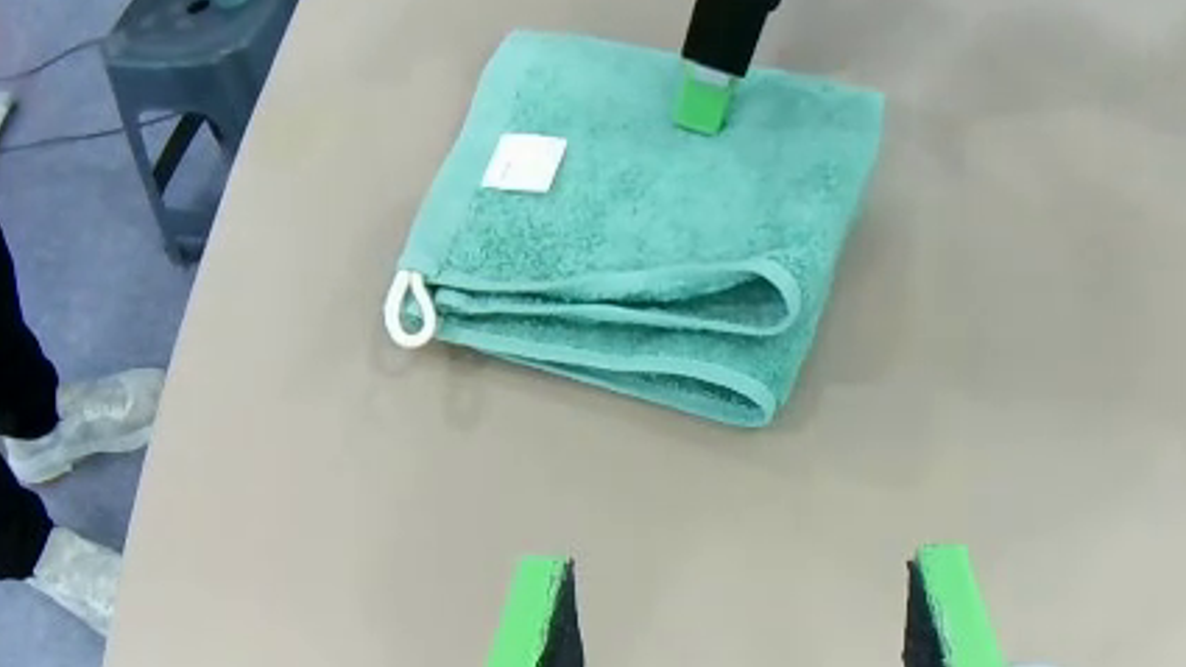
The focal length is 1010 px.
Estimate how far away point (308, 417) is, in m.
0.380
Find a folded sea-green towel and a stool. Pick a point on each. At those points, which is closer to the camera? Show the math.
Folded sea-green towel: at (646, 221), depth ≈ 42.8 cm
Stool: at (199, 62), depth ≈ 117.4 cm
Compare the depths: 42.8 < 117.4
Closer to the camera: folded sea-green towel
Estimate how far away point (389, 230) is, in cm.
43.4
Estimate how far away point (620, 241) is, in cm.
42.2
